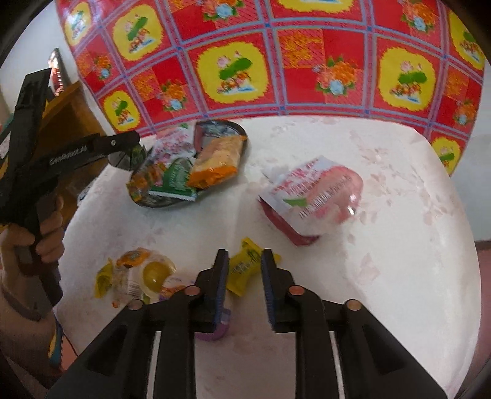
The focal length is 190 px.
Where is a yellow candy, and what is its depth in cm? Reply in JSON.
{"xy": [242, 270], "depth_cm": 13.2}
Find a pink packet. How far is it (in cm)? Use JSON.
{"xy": [313, 196], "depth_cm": 12.4}
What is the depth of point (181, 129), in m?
0.24
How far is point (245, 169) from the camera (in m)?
0.21
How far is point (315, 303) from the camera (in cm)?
6.7
